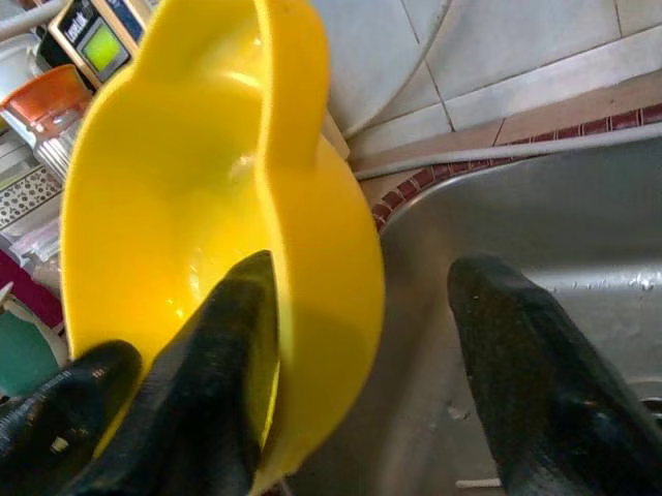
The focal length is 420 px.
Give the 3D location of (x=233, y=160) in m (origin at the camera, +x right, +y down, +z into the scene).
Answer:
(-0.035, -0.029, 0.149)

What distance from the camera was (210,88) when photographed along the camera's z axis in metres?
0.12

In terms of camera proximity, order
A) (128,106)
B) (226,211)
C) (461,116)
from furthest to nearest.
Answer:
(461,116) → (226,211) → (128,106)

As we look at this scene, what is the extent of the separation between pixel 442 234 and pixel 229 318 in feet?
1.19

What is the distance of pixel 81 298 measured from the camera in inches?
5.96

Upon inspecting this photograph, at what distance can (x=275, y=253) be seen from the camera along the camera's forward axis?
7.1cm

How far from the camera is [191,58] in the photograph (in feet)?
0.36

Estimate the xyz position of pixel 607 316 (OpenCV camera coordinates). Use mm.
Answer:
(242, 65, 360)

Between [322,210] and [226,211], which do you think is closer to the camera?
[322,210]

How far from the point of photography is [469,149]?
0.41 meters

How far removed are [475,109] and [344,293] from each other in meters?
0.41

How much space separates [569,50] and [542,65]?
2.4 cm

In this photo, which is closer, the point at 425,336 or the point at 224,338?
the point at 224,338

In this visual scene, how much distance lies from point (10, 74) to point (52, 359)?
364mm

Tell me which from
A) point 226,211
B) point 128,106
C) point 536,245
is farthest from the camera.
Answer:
point 536,245

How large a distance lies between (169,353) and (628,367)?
377 mm

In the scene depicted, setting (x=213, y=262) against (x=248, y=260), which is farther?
(x=213, y=262)

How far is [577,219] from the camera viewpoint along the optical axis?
358 millimetres

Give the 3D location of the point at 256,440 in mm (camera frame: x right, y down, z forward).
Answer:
(-13, 34, 72)

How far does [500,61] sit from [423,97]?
84mm

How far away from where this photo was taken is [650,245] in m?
0.34

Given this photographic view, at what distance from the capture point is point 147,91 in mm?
122

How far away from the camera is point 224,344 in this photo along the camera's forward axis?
0.217 feet
